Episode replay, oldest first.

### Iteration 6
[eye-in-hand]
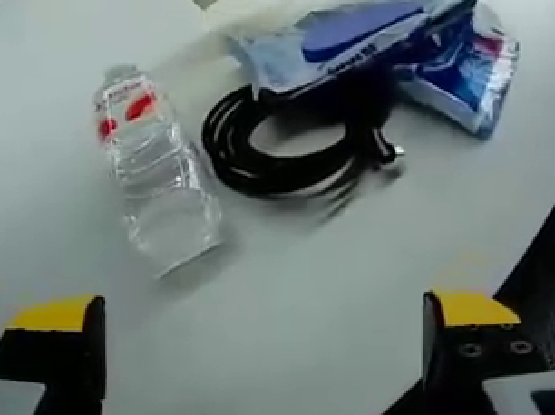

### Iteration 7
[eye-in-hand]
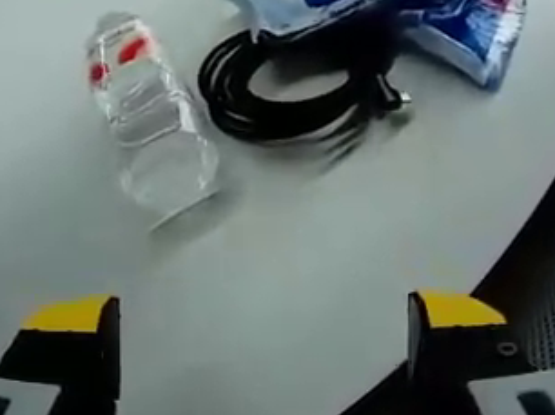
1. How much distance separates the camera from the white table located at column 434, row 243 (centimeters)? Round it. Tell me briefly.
Looks like 17 cm.
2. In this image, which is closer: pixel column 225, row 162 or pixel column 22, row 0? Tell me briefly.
Pixel column 225, row 162, it seems.
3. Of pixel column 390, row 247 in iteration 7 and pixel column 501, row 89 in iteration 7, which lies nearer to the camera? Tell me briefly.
Going with pixel column 390, row 247 in iteration 7.
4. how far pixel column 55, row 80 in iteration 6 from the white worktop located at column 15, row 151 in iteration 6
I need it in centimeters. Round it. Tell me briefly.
Estimated: 11 cm.
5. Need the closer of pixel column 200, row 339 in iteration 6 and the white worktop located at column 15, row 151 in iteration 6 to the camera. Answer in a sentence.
Pixel column 200, row 339 in iteration 6 is closest.
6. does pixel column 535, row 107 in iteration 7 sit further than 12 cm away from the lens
Yes.
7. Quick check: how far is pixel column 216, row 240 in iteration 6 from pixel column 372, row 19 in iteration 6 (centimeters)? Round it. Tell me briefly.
Best guess: 20 cm.
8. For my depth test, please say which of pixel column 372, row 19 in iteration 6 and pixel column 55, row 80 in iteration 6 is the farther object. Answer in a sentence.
Pixel column 55, row 80 in iteration 6 is further away.
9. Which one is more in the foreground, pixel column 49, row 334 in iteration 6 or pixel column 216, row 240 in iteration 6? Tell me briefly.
Should be pixel column 49, row 334 in iteration 6.
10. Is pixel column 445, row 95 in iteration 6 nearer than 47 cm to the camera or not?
Yes.
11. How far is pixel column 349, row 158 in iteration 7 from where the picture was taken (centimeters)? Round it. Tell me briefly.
Roughly 20 cm from the viewpoint.
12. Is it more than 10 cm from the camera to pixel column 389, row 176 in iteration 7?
Yes.
